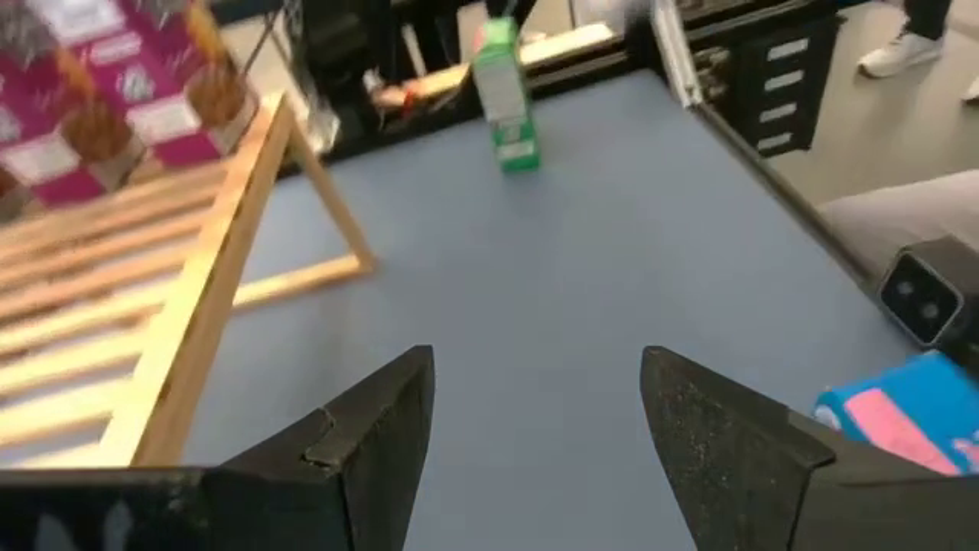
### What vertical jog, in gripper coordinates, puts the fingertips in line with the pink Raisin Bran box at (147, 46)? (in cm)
8.2 up

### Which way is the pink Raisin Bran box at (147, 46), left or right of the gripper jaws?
left

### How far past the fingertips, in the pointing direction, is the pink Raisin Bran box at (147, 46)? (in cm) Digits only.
17.9

